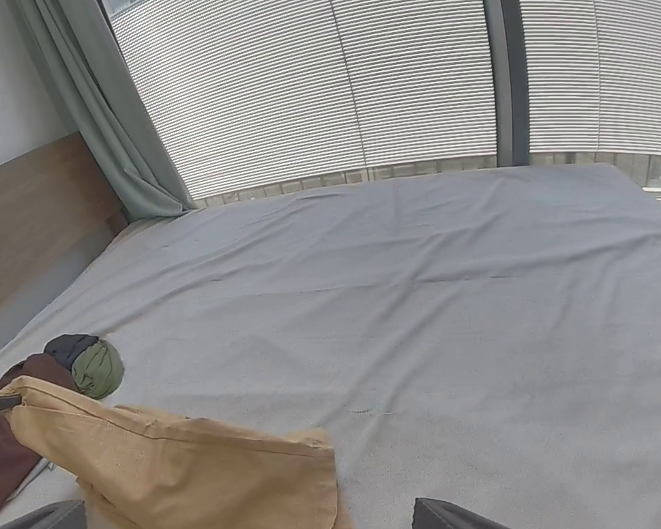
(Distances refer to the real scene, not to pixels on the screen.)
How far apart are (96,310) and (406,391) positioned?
0.817 meters

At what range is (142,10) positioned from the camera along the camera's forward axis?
43.96 inches

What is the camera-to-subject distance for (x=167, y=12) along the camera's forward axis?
1.130 m

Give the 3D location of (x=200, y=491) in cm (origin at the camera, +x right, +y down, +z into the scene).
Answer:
(-12.6, 23.0, 29.6)

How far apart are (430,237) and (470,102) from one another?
747 millimetres

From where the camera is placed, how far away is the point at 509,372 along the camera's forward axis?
475 mm

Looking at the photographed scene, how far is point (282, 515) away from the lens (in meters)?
0.307

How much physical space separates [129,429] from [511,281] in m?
0.674

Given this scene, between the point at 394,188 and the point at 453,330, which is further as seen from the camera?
the point at 394,188

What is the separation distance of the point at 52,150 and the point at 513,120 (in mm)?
1679

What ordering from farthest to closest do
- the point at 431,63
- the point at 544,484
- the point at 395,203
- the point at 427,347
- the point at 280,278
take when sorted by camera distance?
the point at 431,63 → the point at 395,203 → the point at 280,278 → the point at 427,347 → the point at 544,484

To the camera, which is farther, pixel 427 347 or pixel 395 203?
pixel 395 203

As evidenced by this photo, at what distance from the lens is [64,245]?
1.097 meters

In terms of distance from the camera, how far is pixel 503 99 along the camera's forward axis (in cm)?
119.0

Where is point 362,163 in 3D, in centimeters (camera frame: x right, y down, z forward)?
(13.1, -39.3, 140.5)

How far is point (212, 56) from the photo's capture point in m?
1.217

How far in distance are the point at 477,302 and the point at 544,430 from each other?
0.878ft

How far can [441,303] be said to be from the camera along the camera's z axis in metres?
0.632

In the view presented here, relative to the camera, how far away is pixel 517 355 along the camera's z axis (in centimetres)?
50.0

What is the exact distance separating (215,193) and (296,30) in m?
0.722

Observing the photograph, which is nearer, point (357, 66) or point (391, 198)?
point (391, 198)

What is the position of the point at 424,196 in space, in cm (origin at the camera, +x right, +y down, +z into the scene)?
(28.5, -20.6, 108.5)

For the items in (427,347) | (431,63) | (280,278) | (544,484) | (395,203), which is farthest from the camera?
(431,63)
